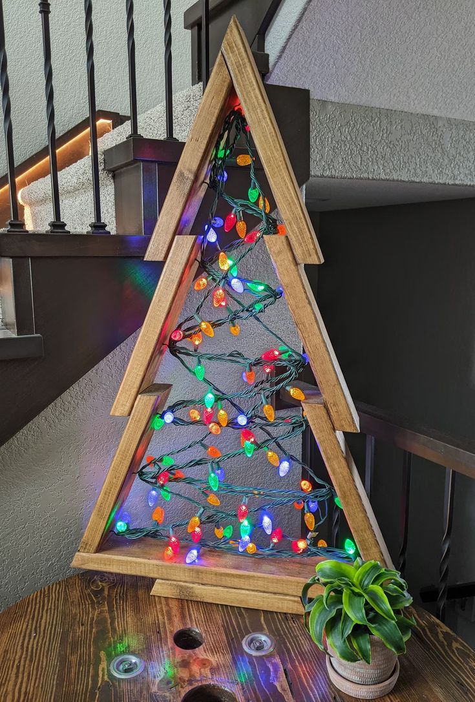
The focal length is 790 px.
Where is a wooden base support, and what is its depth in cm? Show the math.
Location: (207, 573)
Edge pixels: (75, 555), (301, 588)
Apparent size = sqrt((301 - 75)^2 + (588 - 555)^2) = 228 px
True size: about 39.6 cm
Distance from the camera = focal length * true size / apparent size = 790 * 39.6 / 228 = 137.2 cm
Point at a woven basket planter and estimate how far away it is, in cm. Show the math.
Location: (364, 672)
Edge pixels: (329, 677), (399, 668)
Apparent size = sqrt((399 - 329)^2 + (677 - 668)^2) = 71 px
True size: about 10.2 cm
Distance from the camera = focal length * true size / apparent size = 790 * 10.2 / 71 = 113.5 cm
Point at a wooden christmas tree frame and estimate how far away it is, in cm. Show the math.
Location: (157, 333)
Edge pixels: (220, 598), (236, 22)
Apparent size = sqrt((236 - 220)^2 + (598 - 22)^2) = 576 px
True size: about 95.1 cm
Distance from the camera = focal length * true size / apparent size = 790 * 95.1 / 576 = 130.4 cm
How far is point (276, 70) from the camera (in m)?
1.570
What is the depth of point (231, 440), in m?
1.816
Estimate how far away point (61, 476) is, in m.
1.648
